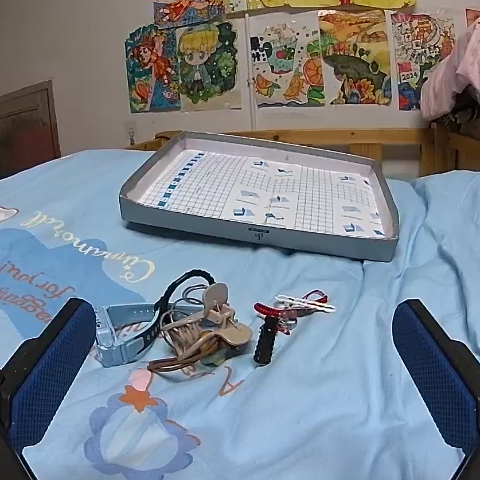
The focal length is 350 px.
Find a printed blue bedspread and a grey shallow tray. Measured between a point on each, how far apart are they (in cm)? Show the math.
Printed blue bedspread: pixel (319, 451), depth ≈ 15.6 cm
Grey shallow tray: pixel (208, 184), depth ≈ 52.6 cm
Difference across the image ≈ 18.7 cm
Depth difference = 52.6 - 15.6 = 37.0 cm
Distance = sqrt(difference across the image^2 + depth difference^2) = sqrt(18.7^2 + 37.0^2) = 41.5 cm
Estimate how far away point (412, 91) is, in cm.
115.4
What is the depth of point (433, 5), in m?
1.03
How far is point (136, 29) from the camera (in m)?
1.34
